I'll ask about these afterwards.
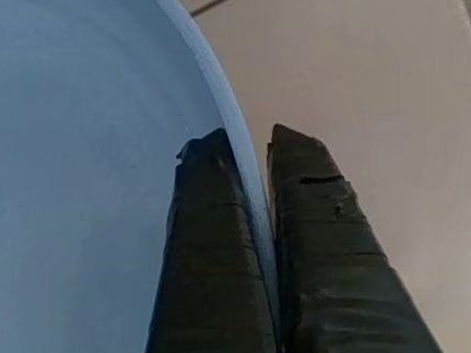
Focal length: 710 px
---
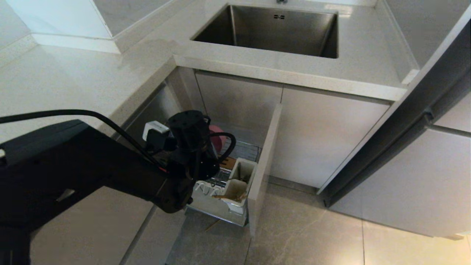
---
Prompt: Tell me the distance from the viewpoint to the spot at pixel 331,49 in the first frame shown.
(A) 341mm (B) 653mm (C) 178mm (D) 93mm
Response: (A)

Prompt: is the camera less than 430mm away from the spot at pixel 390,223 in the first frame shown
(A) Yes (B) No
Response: (A)

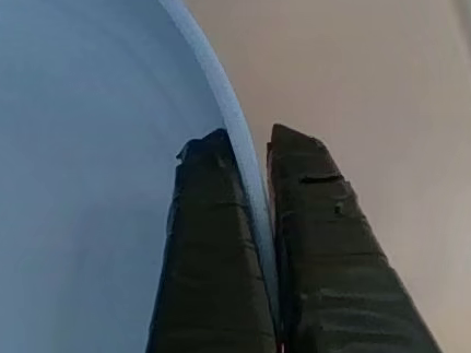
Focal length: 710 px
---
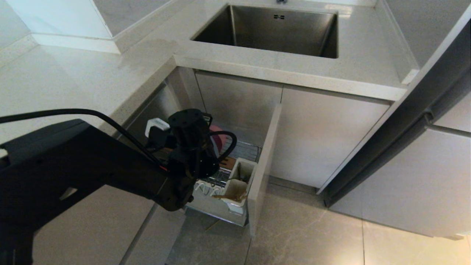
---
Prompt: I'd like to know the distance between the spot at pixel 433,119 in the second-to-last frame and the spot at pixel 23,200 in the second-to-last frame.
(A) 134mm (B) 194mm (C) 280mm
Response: (B)

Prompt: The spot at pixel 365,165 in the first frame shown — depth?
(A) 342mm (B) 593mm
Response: (A)

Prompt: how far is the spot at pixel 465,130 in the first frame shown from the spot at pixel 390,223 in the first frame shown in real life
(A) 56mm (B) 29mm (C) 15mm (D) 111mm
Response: (A)

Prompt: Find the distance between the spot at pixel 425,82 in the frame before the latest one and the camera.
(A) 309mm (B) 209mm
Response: (A)

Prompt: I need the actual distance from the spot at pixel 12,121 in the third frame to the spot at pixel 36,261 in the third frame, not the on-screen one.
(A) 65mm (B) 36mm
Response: (B)

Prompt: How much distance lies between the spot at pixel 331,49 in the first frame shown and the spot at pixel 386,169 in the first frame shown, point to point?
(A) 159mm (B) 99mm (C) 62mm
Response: (C)

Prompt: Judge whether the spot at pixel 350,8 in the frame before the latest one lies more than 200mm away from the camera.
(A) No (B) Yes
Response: (B)

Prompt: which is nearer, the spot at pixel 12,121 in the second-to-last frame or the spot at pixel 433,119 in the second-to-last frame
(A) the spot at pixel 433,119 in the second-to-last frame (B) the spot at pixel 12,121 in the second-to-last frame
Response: (B)

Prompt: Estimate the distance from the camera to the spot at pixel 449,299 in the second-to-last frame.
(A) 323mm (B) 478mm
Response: (A)

